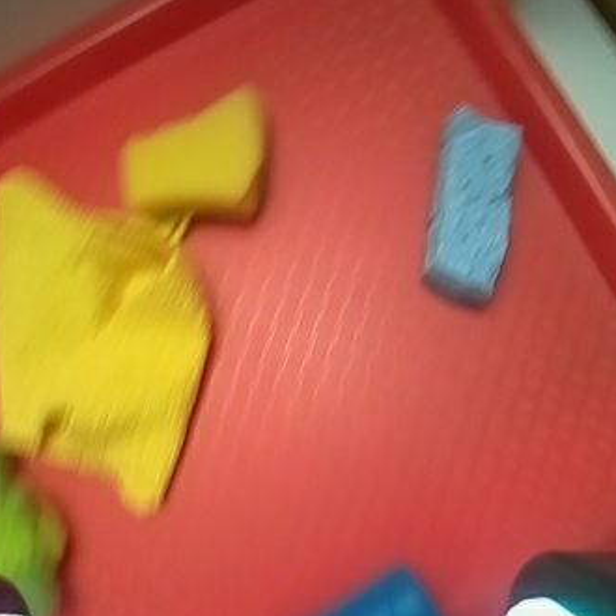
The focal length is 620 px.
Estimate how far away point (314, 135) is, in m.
0.243
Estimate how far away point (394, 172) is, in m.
0.238
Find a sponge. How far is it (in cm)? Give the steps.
Position in the image: (473, 202)
Opposite edges: (434, 201), (511, 212)
Apparent span = √((511 − 434)² + (212 − 201)²) = 78 px
Physical span ≈ 2.8 cm
Depth = focal length × physical span ÷ apparent span = 620 × 2.8 ÷ 78 = 22.3 cm
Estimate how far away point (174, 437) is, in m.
0.240
